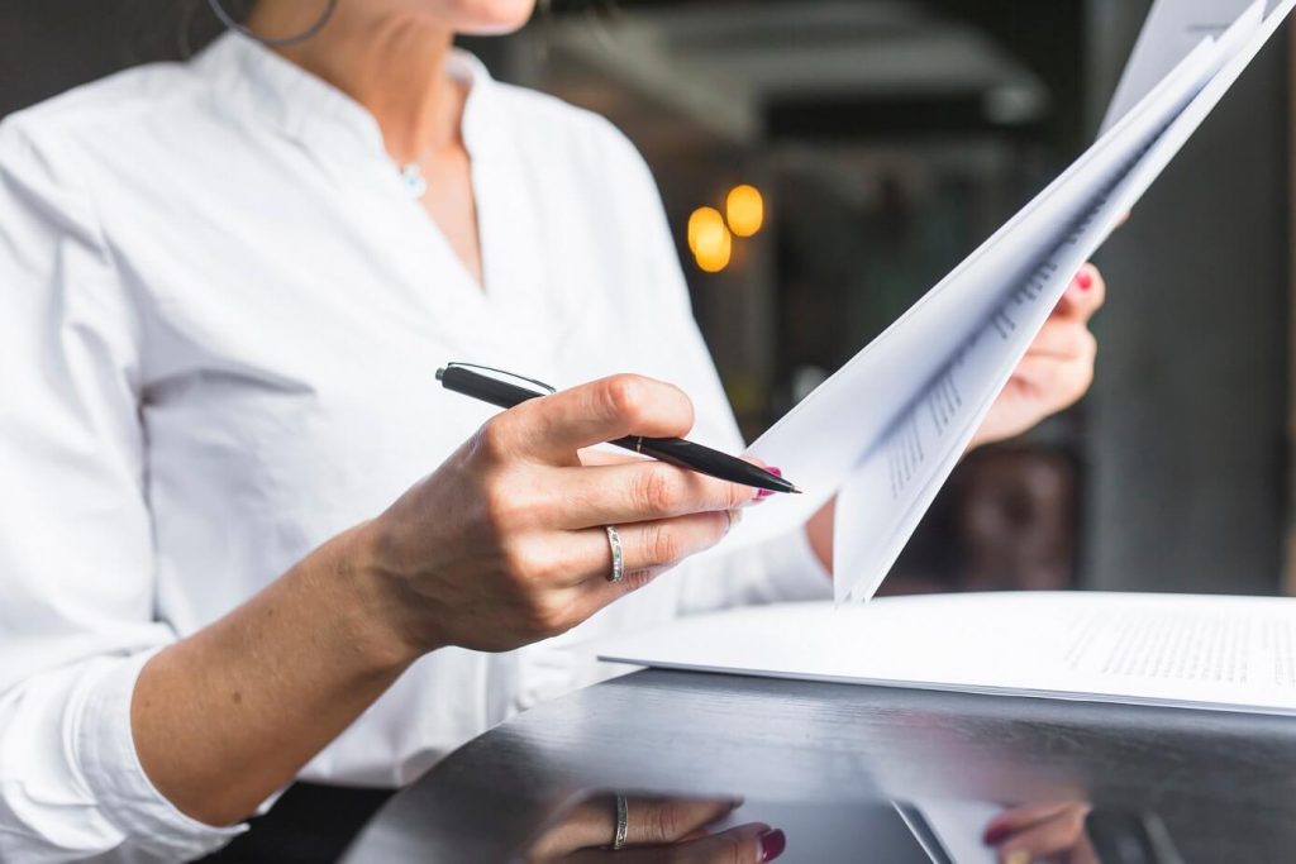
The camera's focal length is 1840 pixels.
real length of the black pen near (654,448): 128mm.
the pen clip near (501,376) estimated length: 40mm.
distance from camera to the black pen near (654,448): 619mm.
